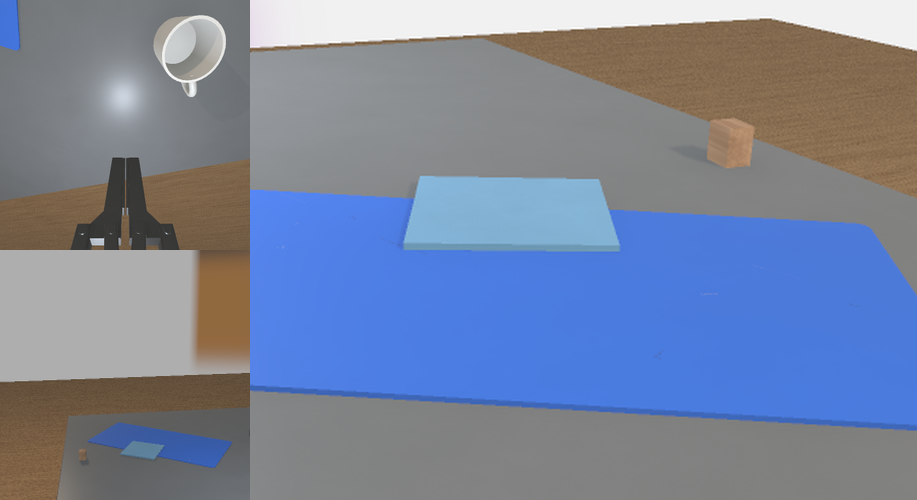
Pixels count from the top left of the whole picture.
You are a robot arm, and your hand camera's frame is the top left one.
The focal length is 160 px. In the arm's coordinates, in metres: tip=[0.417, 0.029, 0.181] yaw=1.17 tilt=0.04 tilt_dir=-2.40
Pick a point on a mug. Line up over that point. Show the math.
Mug: pixel (189, 49)
Where the gripper would land: (129, 84)
Gap right in the image ≈ 0.095 m
Gap up in the image ≈ 0.061 m
Image right, in the arm's axes = (cos(yaw), sin(yaw)) = (cos(1.17), sin(1.17)) = (0.390, 0.921)
Image up, in the arm's axes = (-sin(yaw), cos(yaw)) = (-0.921, 0.390)
Move = gap right * image right + gap up * image up = 0.095 * (0.390, 0.921) + 0.061 * (-0.921, 0.390) = (-0.019, 0.111) m
New position = tip + move = (0.417, 0.029) + (-0.019, 0.111) = (0.398, 0.140) m
Distance to move = sqrt((-0.019)^2 + 0.111^2) = 0.113 m
Lined up already (within 0.02 m)? 0.113 >= 0.02, so no
